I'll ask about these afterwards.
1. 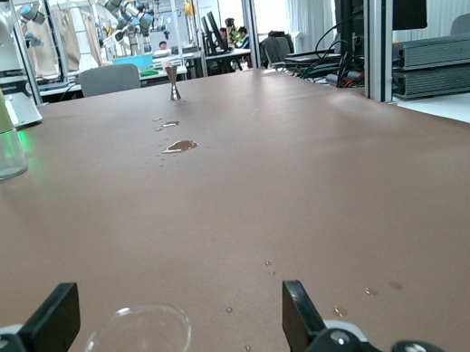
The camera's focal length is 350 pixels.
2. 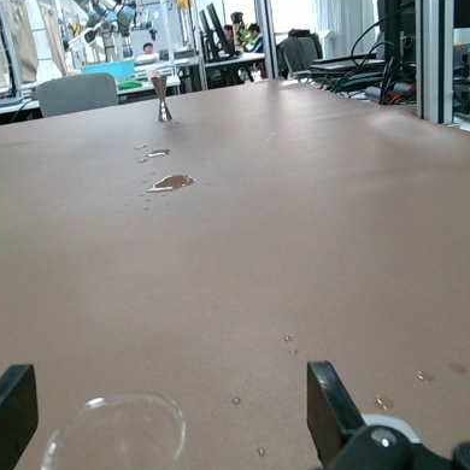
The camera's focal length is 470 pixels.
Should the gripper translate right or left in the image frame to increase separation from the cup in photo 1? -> right
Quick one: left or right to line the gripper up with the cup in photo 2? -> left
